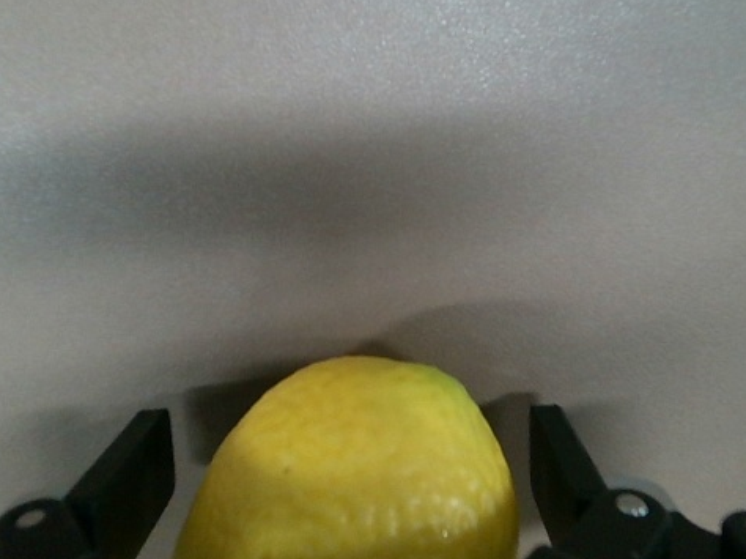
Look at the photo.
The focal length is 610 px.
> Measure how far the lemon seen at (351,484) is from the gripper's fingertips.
2.3 in.
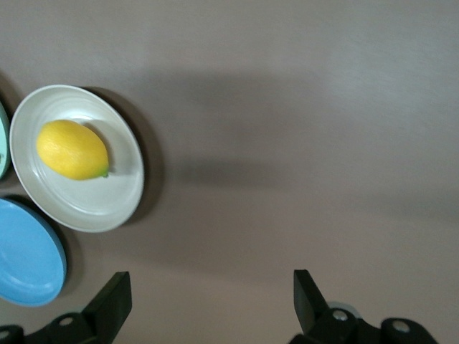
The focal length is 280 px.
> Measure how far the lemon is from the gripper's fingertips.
9.6 in.
